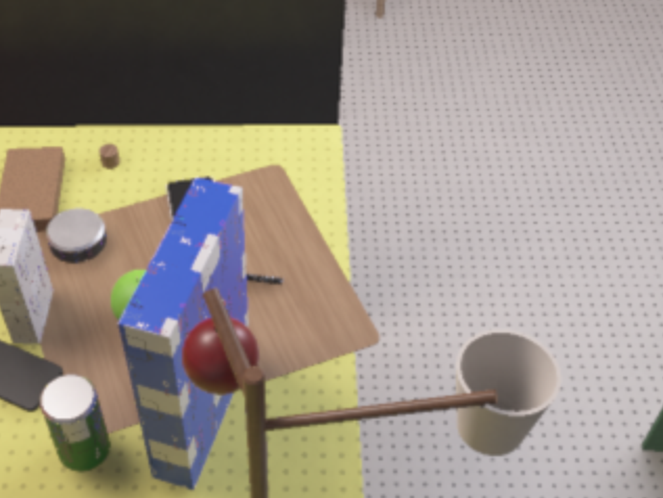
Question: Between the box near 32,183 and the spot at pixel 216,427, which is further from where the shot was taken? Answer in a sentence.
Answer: I think the box near 32,183.

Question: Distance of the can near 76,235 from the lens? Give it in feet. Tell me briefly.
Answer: Approximately 4.4 ft.

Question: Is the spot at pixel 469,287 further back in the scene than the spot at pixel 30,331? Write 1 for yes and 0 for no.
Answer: 1

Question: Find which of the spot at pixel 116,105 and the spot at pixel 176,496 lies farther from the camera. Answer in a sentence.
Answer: The spot at pixel 116,105, it's more distant.

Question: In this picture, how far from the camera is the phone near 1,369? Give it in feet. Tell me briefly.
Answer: 4.0 ft from the camera.

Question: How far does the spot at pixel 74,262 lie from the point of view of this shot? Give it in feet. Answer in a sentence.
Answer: The depth is 4.4 ft.

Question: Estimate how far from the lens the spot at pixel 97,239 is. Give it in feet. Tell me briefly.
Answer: About 4.4 ft.

